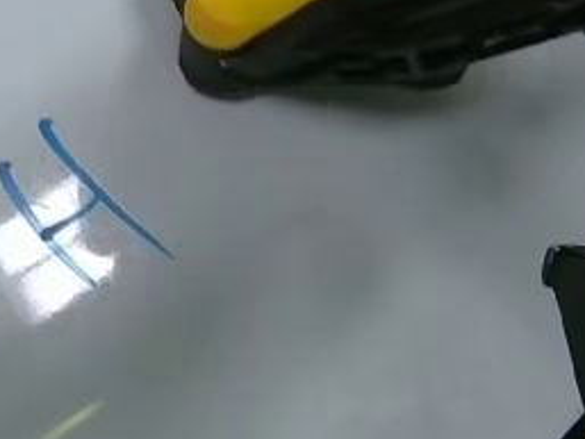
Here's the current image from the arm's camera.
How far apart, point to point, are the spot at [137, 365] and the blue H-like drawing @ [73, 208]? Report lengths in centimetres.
Straight line: 3.3cm.
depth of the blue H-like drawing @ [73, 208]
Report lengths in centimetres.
It's roughly 17.5cm from the lens.
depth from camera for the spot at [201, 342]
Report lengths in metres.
0.179m or so.
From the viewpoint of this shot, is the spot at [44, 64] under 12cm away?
Nope
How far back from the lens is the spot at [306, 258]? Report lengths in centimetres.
I'd estimate 19.5cm.
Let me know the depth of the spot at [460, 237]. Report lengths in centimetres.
It's about 21.4cm away.
